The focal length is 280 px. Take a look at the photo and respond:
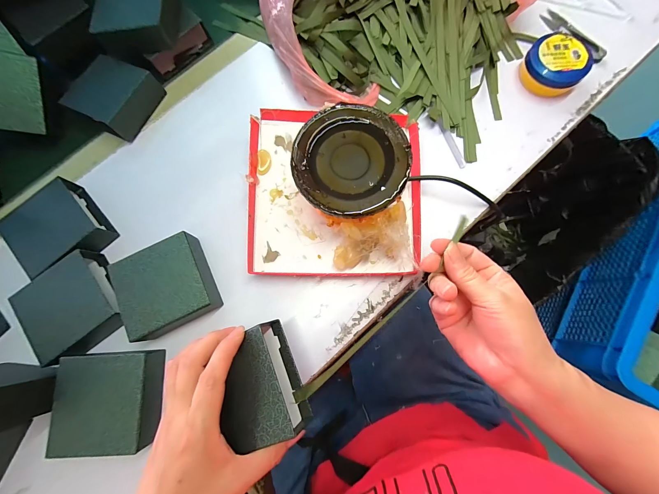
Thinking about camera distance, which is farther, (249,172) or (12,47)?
(12,47)

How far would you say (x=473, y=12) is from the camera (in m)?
0.371

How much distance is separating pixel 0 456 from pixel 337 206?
42.3 centimetres

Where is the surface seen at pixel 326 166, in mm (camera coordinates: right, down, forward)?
(-3, -81, 281)

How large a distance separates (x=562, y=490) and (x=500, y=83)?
43.5cm

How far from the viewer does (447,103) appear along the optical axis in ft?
1.206

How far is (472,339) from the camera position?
9.77 inches

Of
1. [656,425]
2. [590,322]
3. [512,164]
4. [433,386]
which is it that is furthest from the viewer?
[590,322]

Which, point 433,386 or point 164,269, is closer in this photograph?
point 164,269

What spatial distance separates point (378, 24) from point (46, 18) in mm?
461

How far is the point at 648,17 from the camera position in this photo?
0.384 meters

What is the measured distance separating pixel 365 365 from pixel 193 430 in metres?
0.288

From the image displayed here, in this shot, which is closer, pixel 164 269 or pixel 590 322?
pixel 164 269

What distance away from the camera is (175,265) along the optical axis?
0.999 feet

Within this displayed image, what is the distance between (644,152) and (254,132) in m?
0.864

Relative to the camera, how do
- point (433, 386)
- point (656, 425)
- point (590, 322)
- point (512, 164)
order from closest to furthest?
point (656, 425) → point (512, 164) → point (433, 386) → point (590, 322)

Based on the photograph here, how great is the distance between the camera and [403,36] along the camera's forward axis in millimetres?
375

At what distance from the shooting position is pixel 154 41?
36.2 cm

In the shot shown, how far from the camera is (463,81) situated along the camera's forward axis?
36.6 cm

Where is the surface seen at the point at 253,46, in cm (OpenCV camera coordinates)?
(-11.3, -29.7, 41.4)

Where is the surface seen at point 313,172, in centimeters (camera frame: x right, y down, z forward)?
(-1.6, -7.4, 27.8)

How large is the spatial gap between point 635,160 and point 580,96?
18.61 inches

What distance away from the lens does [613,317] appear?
58.6 cm
